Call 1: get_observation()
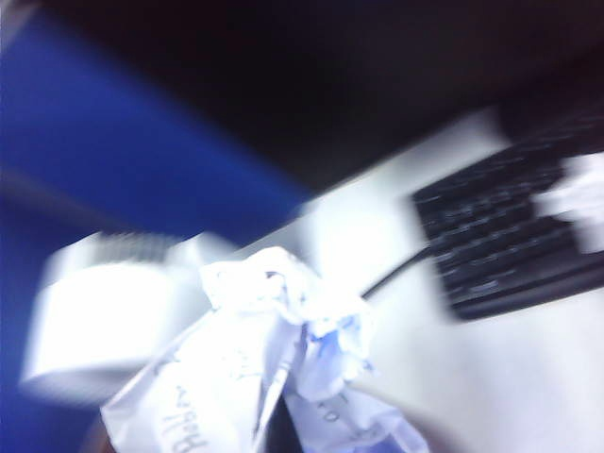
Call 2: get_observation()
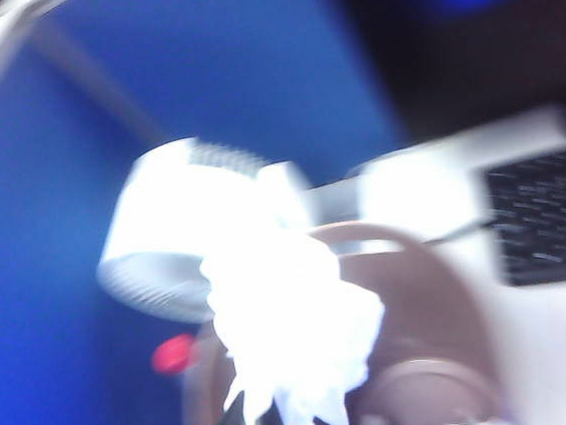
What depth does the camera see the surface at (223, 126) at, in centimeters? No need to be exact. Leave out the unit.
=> 68
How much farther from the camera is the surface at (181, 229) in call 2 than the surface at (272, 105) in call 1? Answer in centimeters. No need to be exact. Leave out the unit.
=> 16
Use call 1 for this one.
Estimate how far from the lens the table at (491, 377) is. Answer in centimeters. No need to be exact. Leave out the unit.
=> 39
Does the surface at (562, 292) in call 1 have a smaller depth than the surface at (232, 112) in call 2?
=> yes
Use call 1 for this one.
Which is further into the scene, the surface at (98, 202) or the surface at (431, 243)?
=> surface at (98, 202)
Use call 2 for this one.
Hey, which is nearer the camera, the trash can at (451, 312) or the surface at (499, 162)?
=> trash can at (451, 312)
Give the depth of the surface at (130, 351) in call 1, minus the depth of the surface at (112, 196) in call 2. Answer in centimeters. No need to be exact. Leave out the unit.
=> -19
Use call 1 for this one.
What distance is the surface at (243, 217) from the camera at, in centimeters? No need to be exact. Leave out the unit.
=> 68
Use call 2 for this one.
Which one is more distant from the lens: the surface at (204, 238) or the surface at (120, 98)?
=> surface at (120, 98)
